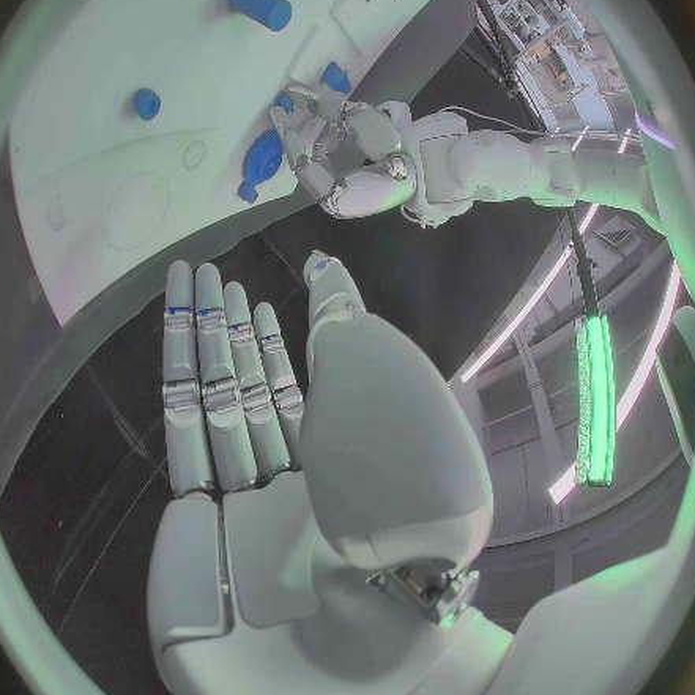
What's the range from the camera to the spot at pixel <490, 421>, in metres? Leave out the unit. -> 2.303
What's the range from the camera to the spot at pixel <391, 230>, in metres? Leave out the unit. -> 0.946
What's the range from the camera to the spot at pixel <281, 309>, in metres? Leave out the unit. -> 0.792
